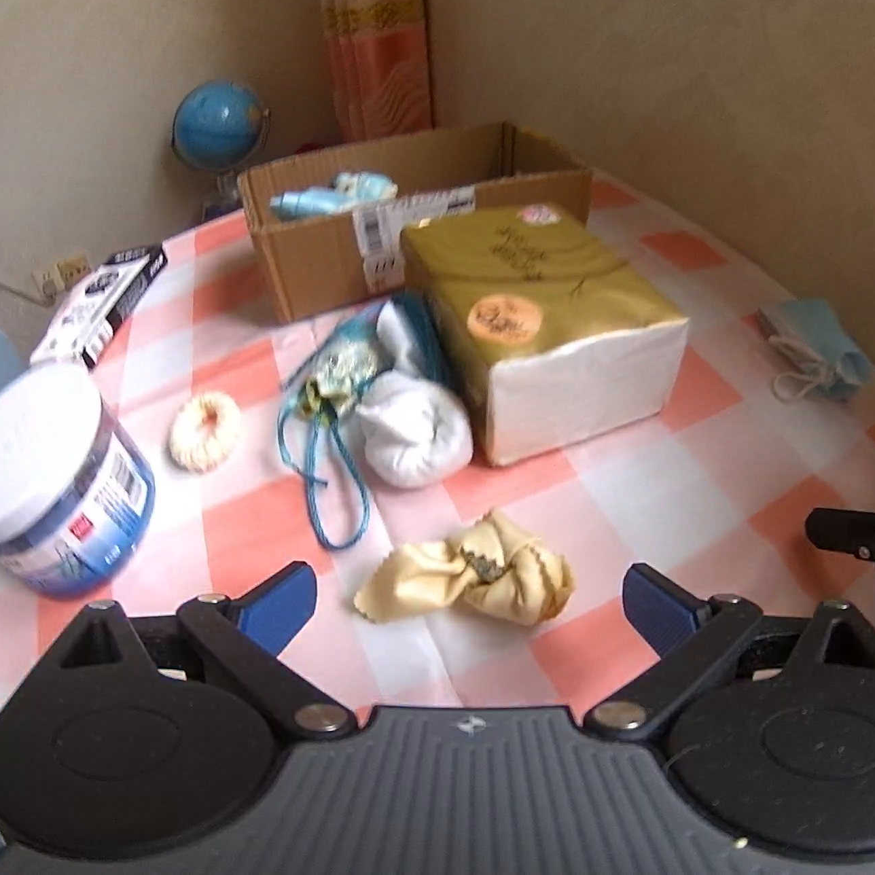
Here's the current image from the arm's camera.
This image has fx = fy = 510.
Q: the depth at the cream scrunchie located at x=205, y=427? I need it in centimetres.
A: 24.7 centimetres
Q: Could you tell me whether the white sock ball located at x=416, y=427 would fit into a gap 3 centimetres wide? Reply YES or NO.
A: NO
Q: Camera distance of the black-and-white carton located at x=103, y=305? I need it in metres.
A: 0.315 metres
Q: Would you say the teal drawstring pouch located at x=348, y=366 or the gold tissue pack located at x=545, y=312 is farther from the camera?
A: The teal drawstring pouch
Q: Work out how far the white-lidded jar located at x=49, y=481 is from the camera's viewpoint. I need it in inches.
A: 5.8 inches
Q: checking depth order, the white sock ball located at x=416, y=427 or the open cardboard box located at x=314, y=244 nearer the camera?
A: The white sock ball
